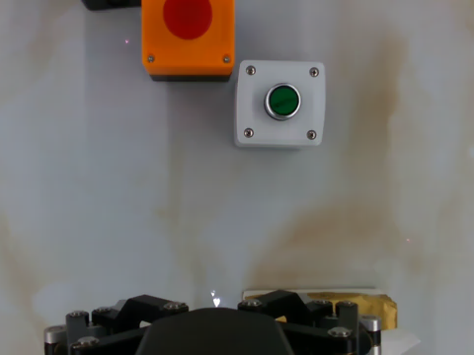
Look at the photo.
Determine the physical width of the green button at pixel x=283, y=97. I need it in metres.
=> 0.027 m
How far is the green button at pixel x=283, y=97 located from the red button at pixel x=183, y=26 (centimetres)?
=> 9.9 cm
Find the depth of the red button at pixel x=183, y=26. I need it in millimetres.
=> 359 mm
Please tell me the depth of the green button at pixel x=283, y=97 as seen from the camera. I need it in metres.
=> 0.363 m
